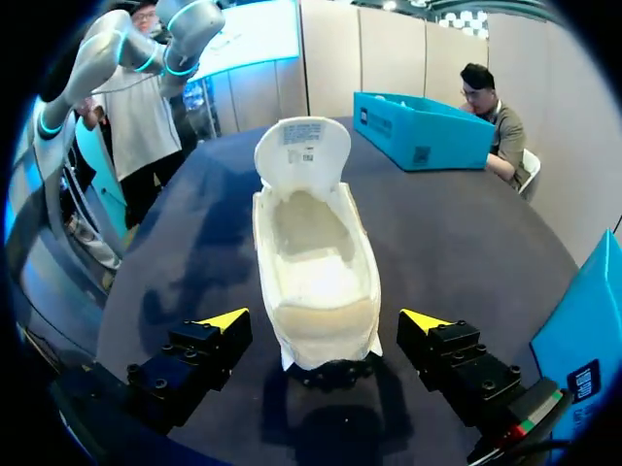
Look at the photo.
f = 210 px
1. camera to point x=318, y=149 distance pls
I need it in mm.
Its depth is about 152 millimeters.
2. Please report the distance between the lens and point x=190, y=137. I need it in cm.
162.3 centimeters, roughly.
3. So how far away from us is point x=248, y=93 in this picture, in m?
Somewhere near 1.465 meters.
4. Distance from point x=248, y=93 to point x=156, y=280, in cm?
The distance is about 193.2 centimeters.
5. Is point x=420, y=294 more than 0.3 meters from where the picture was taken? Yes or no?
No.
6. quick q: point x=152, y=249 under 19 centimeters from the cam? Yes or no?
No.
